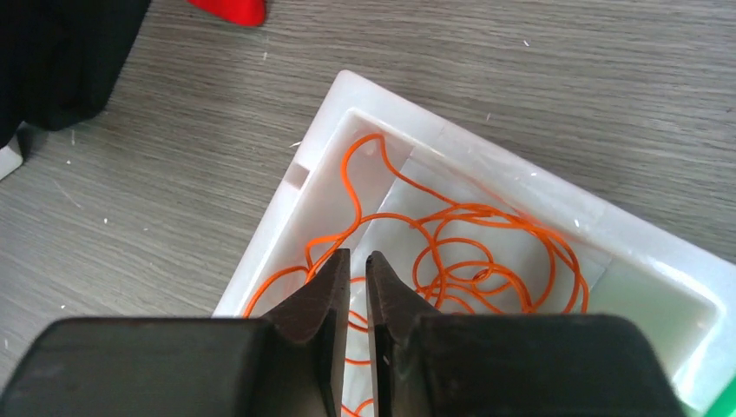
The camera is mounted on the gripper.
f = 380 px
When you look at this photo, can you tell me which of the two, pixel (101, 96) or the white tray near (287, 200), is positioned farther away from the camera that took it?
pixel (101, 96)
